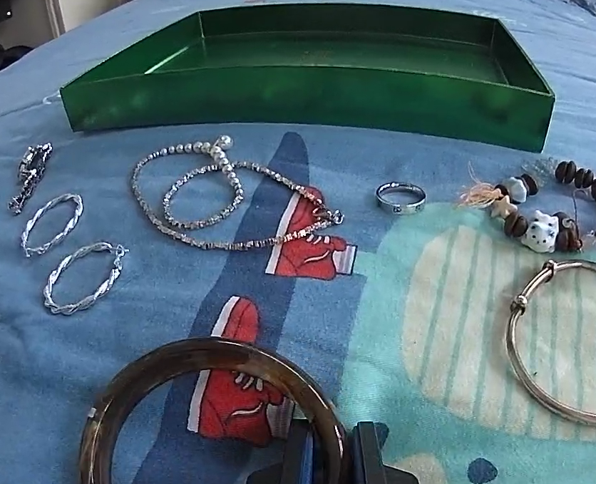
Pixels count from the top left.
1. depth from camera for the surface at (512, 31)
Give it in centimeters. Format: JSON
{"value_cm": 48.9}
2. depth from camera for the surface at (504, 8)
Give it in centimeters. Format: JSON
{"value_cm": 66.7}
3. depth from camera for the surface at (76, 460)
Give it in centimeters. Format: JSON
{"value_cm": 10.7}
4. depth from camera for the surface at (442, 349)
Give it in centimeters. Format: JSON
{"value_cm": 12.8}
